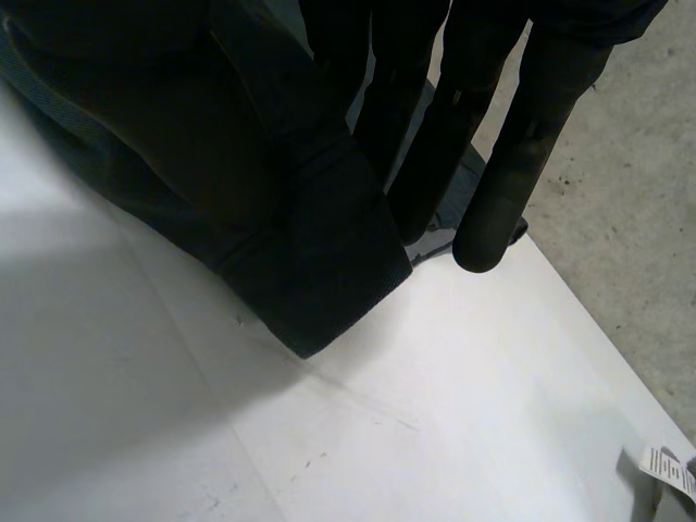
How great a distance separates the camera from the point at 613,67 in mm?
514

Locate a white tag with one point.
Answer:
(663, 464)

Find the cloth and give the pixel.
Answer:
(315, 251)

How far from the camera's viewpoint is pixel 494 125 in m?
0.604
